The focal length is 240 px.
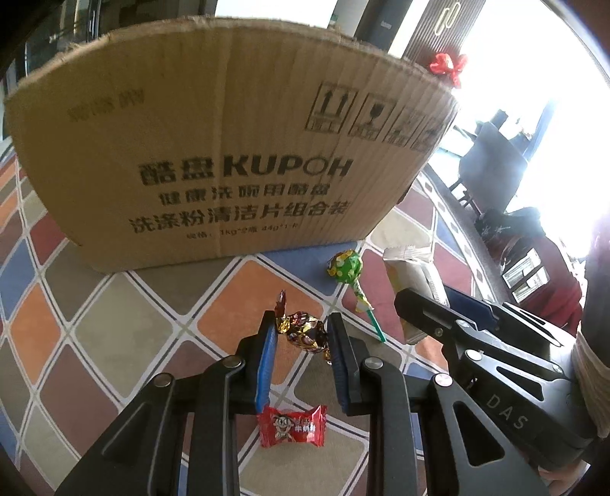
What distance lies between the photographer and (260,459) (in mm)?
104

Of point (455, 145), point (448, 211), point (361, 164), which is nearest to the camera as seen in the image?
point (361, 164)

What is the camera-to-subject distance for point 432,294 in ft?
0.42

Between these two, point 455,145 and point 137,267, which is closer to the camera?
point 137,267

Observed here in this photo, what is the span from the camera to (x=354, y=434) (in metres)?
0.12

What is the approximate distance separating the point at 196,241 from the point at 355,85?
0.12 metres

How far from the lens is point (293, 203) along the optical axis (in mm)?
131

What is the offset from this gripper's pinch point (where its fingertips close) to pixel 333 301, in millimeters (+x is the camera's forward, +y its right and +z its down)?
(43, 23, -3)

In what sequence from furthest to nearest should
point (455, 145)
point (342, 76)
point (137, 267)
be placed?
point (455, 145), point (137, 267), point (342, 76)

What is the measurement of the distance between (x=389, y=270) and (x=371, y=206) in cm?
4.6

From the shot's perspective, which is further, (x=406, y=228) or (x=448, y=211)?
(x=448, y=211)

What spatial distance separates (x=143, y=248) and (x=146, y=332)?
0.06 meters

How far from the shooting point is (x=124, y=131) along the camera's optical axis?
5.8 cm

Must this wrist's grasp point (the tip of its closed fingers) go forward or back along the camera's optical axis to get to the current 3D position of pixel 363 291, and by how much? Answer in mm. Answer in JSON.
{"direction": "forward", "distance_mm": 54}

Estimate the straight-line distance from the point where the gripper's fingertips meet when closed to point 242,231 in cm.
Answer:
6.5

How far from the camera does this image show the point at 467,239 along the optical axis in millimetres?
272

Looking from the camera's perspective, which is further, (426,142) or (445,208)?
(445,208)

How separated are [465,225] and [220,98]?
0.35 m

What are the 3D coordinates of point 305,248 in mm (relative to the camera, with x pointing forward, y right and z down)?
(191, 3, -9)

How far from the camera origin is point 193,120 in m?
0.07

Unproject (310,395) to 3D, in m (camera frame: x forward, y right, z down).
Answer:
(0.134, 0.005, 0.088)

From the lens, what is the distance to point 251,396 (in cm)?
6.5

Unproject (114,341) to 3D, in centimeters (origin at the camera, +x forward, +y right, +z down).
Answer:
(11.4, -12.8, 5.6)

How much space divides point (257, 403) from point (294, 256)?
13.1 centimetres

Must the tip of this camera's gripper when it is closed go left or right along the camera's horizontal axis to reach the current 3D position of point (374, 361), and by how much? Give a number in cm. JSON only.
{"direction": "right", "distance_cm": 2.7}

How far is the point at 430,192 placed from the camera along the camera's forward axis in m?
0.30
